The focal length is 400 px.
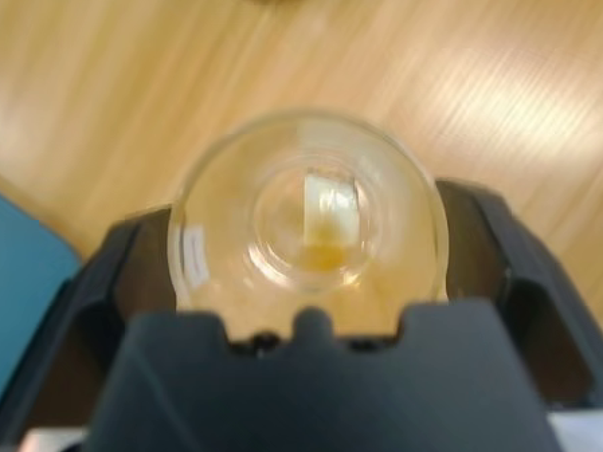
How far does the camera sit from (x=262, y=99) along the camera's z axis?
24.1cm

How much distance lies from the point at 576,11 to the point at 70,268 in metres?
0.340

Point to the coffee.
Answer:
(325, 256)

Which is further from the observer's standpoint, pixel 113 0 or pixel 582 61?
pixel 113 0

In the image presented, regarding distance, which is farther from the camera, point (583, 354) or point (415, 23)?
point (415, 23)

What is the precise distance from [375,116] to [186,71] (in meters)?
0.119

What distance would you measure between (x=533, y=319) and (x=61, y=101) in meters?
0.283

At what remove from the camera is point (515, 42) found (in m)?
0.224

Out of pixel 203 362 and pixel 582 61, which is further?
pixel 582 61

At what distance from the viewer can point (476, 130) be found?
23.0cm

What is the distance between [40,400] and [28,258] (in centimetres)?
24.2

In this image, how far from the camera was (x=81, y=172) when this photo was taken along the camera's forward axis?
0.257 meters

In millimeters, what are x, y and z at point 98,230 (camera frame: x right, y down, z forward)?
(-131, 3, 258)

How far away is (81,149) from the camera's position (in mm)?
255

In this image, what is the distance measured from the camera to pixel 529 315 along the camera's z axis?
7.8 cm

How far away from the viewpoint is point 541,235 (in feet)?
0.754

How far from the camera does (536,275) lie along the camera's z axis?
0.076 m

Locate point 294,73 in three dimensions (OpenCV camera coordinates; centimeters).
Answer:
(-0.4, -9.2, 23.8)
